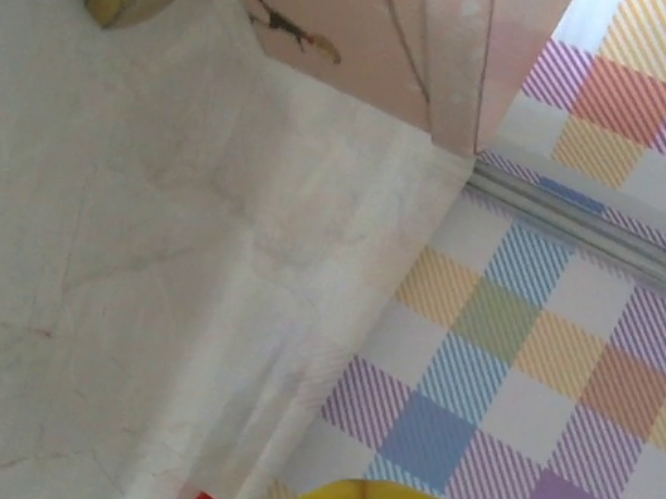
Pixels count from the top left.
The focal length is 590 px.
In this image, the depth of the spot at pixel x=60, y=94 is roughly 150 mm.
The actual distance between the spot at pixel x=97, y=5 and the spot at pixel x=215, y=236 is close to 123 mm.
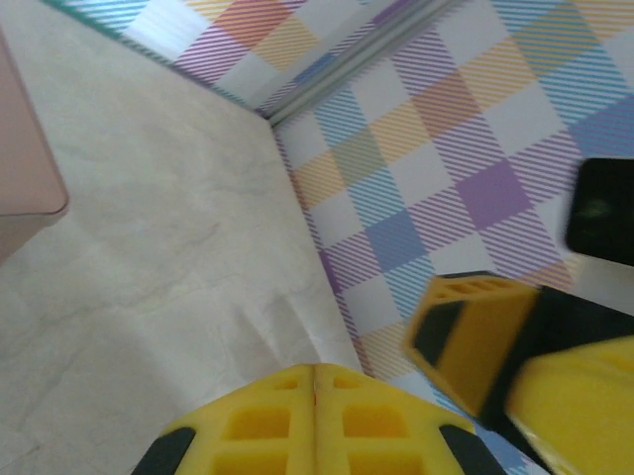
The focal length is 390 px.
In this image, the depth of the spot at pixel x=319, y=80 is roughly 744 mm.
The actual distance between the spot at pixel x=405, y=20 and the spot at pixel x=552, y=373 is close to 715 mm.
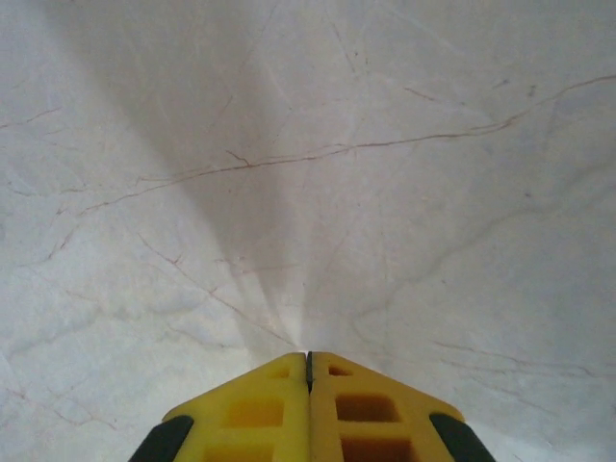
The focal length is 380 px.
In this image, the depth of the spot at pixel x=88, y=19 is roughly 108 mm.
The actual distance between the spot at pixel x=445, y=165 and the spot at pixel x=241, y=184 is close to 51 mm.
